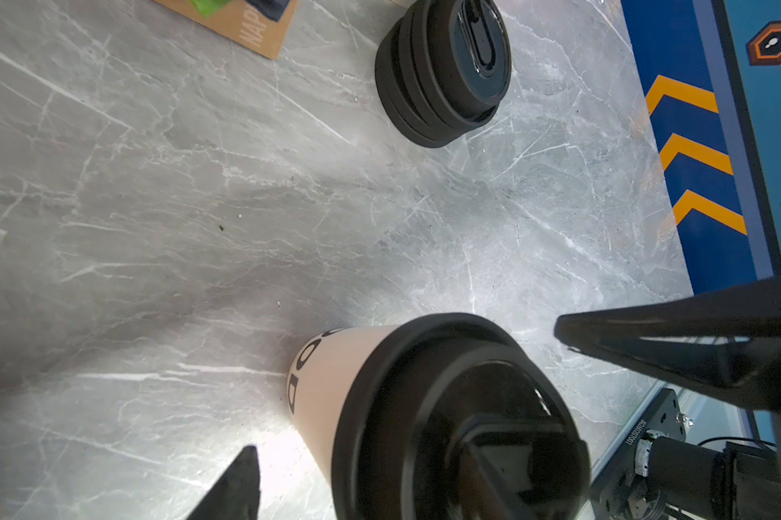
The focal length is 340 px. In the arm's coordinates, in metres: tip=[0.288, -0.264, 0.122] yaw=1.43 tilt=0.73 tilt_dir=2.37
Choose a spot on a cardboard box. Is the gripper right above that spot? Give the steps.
Cardboard box: pixel (239, 23)
Going straight down, the gripper lands at: (355, 465)
Offset right in the picture ≈ -0.023 m
Offset up in the picture ≈ 0.188 m
Picture right, in the arm's axes = (cos(yaw), sin(yaw)) = (cos(1.43), sin(1.43)) = (0.140, 0.990)
Picture up, in the arm's axes = (-sin(yaw), cos(yaw)) = (-0.990, 0.140)
Move = offset right · picture right + offset up · picture up = -0.023 · (0.140, 0.990) + 0.188 · (-0.990, 0.140) = (-0.189, 0.004) m
New position = tip + move = (0.288, -0.264) + (-0.189, 0.004) = (0.099, -0.260) m
Distance to move = √((-0.189)² + 0.004²) = 0.189 m
Lined up (within 0.02 m)? 0.189 ≥ 0.02, so no
